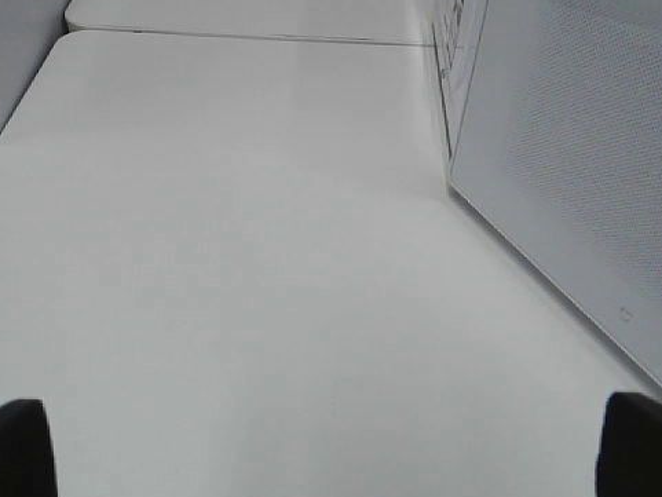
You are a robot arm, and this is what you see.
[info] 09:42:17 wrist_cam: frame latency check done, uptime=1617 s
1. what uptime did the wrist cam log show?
1617 s
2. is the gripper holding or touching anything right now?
no, nothing that i can see
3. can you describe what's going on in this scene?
a mostly bare, smooth white surface fills the view, with a seam running across near the top. on the right there's a grey-white panel with a fine dotted texture standing up from it. two dark gripper tips poke in at the bottom corners.
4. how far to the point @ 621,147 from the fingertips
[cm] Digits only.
32.1
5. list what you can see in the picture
white surface, dotted grey-white panel, two black gripper tips
